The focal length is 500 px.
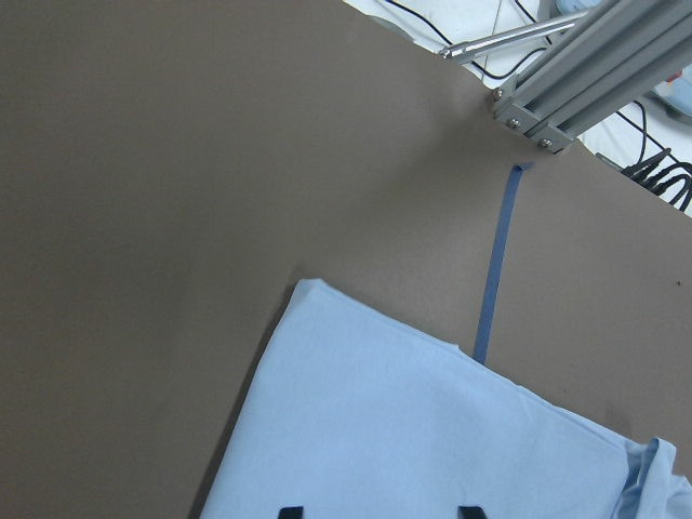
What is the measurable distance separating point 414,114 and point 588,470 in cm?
27.5

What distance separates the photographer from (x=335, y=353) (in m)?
0.290

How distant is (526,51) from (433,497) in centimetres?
53.3

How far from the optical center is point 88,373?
23.9cm

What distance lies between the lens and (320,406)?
27.8 centimetres

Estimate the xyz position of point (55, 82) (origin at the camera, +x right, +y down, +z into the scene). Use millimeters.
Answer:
(-158, -98, 273)

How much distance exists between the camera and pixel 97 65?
0.936ft

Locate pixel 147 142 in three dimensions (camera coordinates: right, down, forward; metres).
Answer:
(-0.112, -0.068, 0.284)

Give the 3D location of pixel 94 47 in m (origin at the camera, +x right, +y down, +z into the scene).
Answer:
(-0.144, -0.124, 0.288)

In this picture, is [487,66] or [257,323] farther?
[487,66]

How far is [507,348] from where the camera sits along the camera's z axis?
0.340 meters

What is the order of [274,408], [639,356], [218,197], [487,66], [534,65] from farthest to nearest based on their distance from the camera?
1. [487,66]
2. [639,356]
3. [534,65]
4. [218,197]
5. [274,408]

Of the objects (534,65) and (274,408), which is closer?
(274,408)

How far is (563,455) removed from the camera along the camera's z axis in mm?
333

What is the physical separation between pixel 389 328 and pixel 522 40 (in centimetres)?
42.7

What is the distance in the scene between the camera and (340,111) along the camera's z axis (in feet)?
1.124

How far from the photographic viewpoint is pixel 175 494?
9.42 inches

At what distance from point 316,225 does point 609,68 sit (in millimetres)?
217

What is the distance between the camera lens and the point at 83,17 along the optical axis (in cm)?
29.0

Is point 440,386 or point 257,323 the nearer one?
point 257,323

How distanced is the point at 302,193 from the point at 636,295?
0.287 m

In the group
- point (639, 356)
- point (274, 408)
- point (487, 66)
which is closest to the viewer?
point (274, 408)

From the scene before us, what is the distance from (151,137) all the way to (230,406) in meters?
0.156
